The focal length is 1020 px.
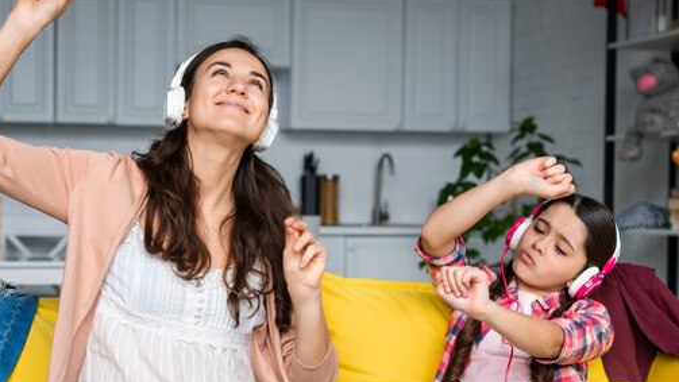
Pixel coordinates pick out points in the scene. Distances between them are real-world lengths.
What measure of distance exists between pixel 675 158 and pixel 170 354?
2696 mm

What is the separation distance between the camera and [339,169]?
6.65m

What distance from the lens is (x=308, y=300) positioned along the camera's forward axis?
6.36ft

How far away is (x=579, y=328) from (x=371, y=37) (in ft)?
14.3

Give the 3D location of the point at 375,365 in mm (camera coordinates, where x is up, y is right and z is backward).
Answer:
(-403, 84, -2374)

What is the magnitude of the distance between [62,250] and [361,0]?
2304 millimetres

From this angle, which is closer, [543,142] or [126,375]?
[126,375]

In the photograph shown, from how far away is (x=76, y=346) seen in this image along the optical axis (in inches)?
75.9

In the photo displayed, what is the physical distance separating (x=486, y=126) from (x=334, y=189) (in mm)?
1033

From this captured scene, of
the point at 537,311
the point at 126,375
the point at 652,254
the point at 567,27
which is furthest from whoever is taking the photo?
the point at 567,27

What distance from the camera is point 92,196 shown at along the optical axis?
195cm

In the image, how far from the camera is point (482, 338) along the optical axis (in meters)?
2.22

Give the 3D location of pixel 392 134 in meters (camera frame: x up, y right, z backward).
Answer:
(0.37, 0.34, -6.71)

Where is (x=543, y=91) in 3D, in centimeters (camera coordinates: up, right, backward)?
(58, 119, -600)

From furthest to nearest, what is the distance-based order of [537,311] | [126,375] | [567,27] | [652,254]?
[567,27] → [652,254] → [537,311] → [126,375]

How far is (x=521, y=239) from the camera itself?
220 cm

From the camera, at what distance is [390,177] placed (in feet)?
22.0

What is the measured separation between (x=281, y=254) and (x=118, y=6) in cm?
413

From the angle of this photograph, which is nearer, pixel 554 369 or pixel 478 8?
pixel 554 369

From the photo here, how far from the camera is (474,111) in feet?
21.0

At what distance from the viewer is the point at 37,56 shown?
5813mm

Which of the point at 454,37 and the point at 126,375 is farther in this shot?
the point at 454,37

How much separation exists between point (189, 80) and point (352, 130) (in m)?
4.38
